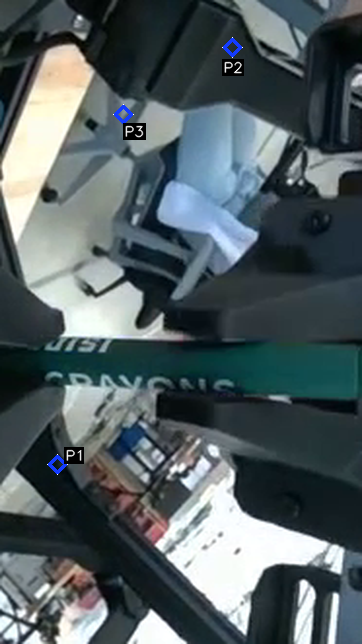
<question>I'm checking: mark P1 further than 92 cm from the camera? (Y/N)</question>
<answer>N</answer>
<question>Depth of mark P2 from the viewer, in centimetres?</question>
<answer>37.3 cm</answer>
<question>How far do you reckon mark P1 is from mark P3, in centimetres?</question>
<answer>199.8 cm</answer>
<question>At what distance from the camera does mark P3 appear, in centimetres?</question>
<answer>231.1 cm</answer>
